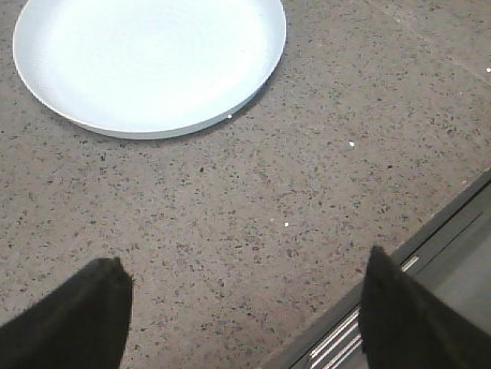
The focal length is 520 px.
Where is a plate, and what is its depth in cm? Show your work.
Pixel: (146, 41)
Endpoints: (13, 41), (284, 41)
Apparent span = 284 − 13 = 271 px
Actual span ≈ 18.3 cm
Distance from the camera = focal length × actual span / apparent span = 520 × 18.3 / 271 = 35.1 cm
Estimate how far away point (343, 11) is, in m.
0.400
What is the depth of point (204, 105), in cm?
34.4
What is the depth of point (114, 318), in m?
0.111
